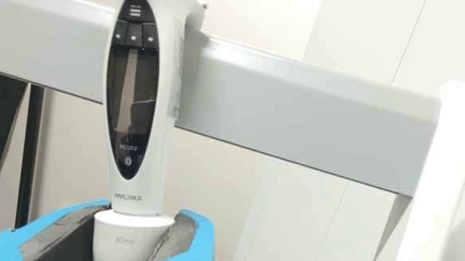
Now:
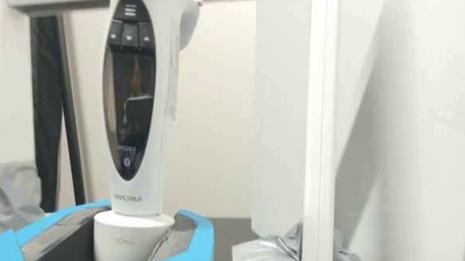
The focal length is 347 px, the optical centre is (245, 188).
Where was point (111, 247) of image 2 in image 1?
moved
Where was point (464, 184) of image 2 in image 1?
out of view
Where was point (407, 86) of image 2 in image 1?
out of view
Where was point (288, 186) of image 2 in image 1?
out of view
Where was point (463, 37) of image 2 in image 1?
out of view
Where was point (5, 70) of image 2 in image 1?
out of view
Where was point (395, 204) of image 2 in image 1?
out of view
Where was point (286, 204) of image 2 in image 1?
out of view
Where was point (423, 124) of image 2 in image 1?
out of view
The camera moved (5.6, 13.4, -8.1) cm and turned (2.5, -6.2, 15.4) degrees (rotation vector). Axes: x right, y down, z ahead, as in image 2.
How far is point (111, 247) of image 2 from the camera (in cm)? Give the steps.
Same point in image 1: it moved, so can't triangulate
Depth ≈ 11.6 cm
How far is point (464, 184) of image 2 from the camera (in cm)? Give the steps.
Same point in image 1: out of view, so can't triangulate
Depth ≈ 23.8 cm
